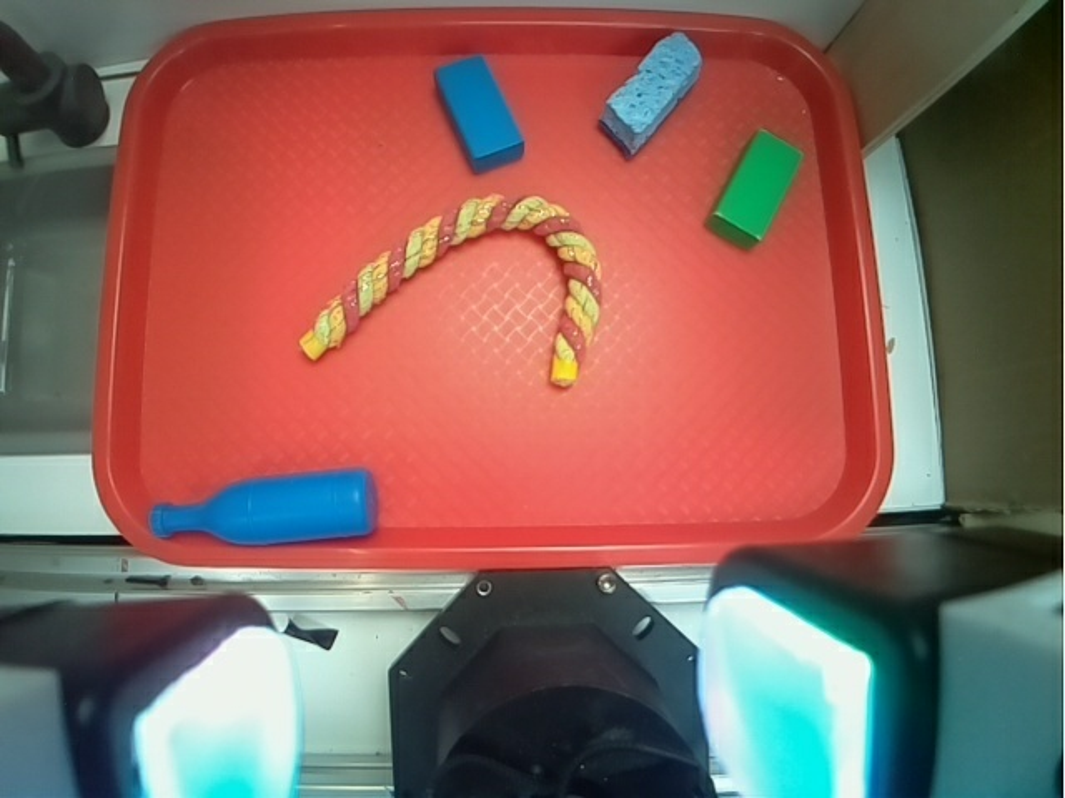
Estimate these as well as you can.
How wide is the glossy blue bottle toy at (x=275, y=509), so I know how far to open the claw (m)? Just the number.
0.032
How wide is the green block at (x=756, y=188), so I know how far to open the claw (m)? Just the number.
0.031
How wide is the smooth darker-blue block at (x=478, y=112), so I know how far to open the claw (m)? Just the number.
0.031
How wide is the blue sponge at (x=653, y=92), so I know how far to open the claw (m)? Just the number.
0.029
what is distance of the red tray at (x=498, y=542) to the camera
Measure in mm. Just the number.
271
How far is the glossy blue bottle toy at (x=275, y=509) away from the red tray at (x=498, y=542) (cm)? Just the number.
10.7
